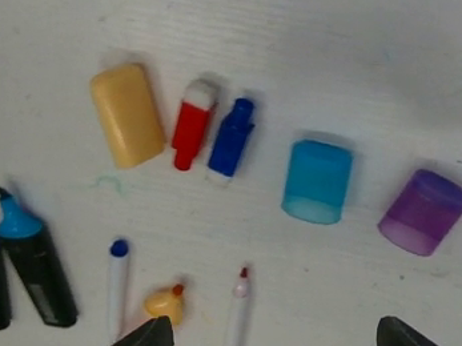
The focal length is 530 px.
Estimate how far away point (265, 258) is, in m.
0.262
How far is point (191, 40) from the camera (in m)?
0.207
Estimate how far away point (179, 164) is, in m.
0.229
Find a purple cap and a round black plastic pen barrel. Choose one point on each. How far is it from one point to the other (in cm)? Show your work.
Purple cap: at (432, 202), depth ≈ 20.6 cm
Round black plastic pen barrel: at (23, 234), depth ≈ 27.6 cm
Offset in the image plane ≈ 19.6 cm
Depth offset = 27.6 - 20.6 = 7.0 cm
Total distance = sqrt(offset in the image plane^2 + depth offset^2) = sqrt(19.6^2 + 7.0^2) = 20.8 cm
